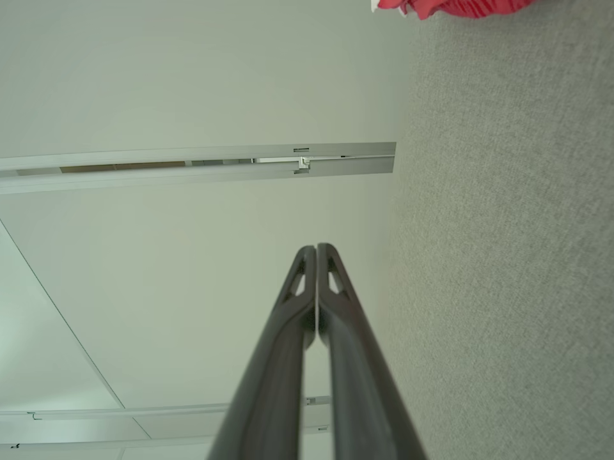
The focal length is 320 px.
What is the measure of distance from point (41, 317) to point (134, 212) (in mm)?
540

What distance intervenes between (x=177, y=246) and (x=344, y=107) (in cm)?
55.0

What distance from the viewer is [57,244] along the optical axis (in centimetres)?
81.5

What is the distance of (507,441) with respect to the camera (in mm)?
197

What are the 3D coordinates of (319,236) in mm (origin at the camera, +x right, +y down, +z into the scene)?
(33, 16, 840)

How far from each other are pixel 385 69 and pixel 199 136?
16.35 inches

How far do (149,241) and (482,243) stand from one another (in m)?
0.810

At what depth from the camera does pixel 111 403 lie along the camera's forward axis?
3.996 feet

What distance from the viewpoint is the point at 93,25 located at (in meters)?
0.565

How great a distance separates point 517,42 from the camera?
0.172 m

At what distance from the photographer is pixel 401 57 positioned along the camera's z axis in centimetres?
62.0

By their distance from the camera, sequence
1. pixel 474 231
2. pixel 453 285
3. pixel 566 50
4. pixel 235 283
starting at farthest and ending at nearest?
1. pixel 235 283
2. pixel 453 285
3. pixel 474 231
4. pixel 566 50

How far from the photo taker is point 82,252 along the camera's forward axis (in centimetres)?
83.1

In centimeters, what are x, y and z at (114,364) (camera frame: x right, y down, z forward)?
(-68.7, 48.1, 111.0)

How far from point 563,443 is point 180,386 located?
1297 millimetres

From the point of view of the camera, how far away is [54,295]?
91.6 centimetres

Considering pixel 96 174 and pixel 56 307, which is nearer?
pixel 96 174

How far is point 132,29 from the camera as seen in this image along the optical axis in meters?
0.573

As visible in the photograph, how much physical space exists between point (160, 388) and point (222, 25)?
48.60 inches

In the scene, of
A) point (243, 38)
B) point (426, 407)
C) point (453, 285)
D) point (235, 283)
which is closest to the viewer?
point (453, 285)

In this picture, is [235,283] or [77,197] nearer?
[77,197]

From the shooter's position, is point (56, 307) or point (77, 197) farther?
point (56, 307)

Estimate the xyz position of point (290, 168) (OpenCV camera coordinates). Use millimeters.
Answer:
(-39, -143, 739)
